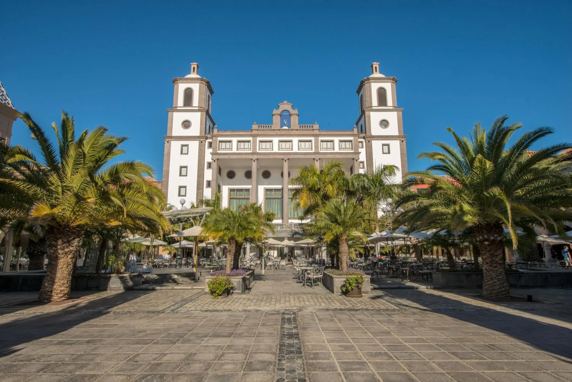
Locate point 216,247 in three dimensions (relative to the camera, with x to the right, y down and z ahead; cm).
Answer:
(-685, 558, 3319)

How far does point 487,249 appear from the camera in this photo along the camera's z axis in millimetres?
10273

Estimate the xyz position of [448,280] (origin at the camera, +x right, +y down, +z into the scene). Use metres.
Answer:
(6.02, 3.30, 12.45)

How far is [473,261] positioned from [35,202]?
68.8ft

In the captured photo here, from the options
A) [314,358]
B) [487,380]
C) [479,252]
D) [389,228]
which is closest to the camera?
[487,380]

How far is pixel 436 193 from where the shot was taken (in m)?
10.8

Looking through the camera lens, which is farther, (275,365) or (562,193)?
(562,193)

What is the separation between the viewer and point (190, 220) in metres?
19.5

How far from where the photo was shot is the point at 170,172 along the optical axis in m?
39.2

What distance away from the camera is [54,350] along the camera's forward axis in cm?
493

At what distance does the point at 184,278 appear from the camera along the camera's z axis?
16.3 m

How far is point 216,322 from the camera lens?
22.7ft

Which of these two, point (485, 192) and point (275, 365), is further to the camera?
point (485, 192)

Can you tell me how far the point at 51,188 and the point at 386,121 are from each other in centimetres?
3722

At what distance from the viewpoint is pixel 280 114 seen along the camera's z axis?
4253 centimetres

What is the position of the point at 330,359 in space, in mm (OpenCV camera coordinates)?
(607, 2288, 4566)

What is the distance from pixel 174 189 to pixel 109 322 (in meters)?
33.3

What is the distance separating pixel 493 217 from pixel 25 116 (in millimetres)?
13686

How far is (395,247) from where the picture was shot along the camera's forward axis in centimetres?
3494

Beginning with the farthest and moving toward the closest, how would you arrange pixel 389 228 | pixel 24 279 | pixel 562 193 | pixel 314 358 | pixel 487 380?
pixel 389 228 → pixel 24 279 → pixel 562 193 → pixel 314 358 → pixel 487 380

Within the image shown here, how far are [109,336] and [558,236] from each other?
18.1 m

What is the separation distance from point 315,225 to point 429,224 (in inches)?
164

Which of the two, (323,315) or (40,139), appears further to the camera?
(40,139)
